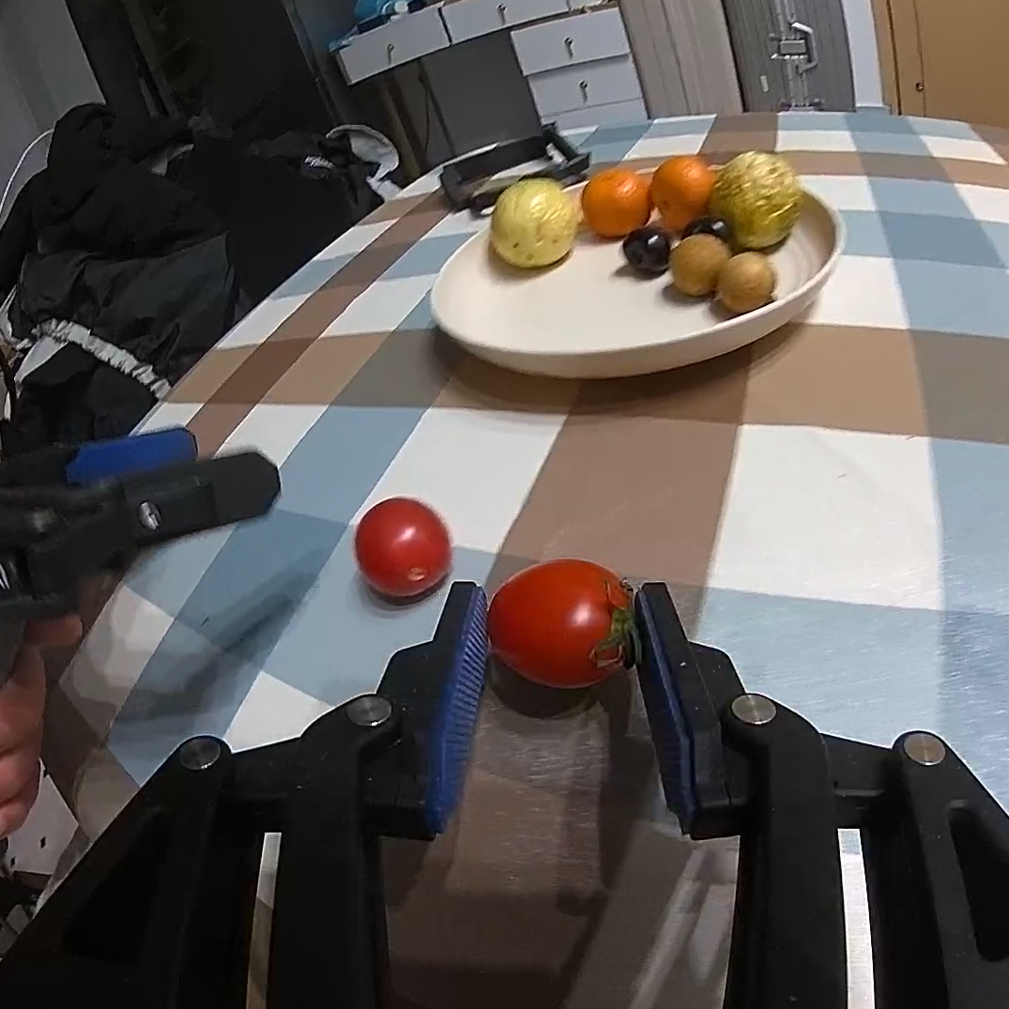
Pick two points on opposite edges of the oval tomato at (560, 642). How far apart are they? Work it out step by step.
True span ~ 2.9 cm
Opposite edges: (560, 558), (560, 689)
Span in the image = 689 - 558 = 131 px
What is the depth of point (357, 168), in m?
0.888
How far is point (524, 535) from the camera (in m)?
0.180
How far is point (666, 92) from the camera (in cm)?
143.7
